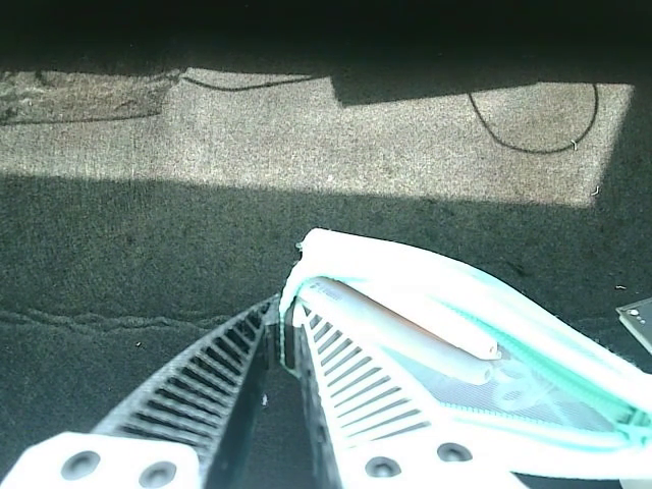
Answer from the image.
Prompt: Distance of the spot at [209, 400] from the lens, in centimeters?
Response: 9.8 centimeters

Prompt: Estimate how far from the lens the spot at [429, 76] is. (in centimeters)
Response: 28.1 centimeters

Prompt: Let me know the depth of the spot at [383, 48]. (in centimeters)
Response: 28.0 centimeters

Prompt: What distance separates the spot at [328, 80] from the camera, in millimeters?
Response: 285 millimeters

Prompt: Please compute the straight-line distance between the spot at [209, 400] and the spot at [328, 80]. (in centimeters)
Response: 23.2 centimeters

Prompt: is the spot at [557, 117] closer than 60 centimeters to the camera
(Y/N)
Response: Y

